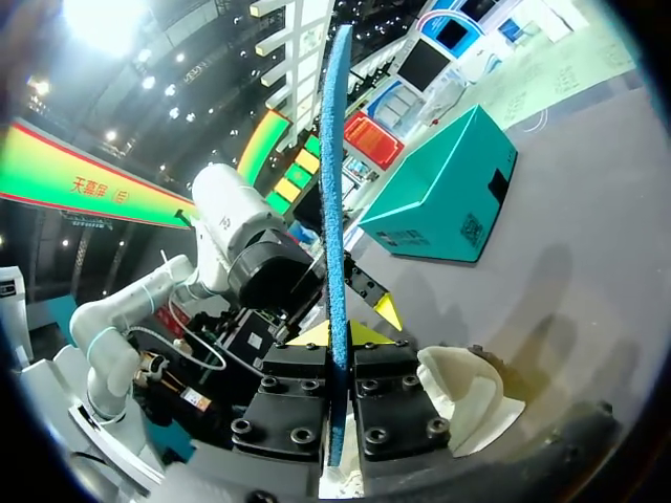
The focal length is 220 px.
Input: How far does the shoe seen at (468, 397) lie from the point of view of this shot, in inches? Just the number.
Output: 4.1
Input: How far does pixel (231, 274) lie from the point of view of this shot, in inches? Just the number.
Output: 7.6
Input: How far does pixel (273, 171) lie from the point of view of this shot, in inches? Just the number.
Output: 286.5
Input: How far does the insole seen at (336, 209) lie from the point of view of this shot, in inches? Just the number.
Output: 3.1
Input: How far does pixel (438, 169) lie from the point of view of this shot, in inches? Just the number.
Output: 24.2
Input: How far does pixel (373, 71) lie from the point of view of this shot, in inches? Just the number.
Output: 270.6
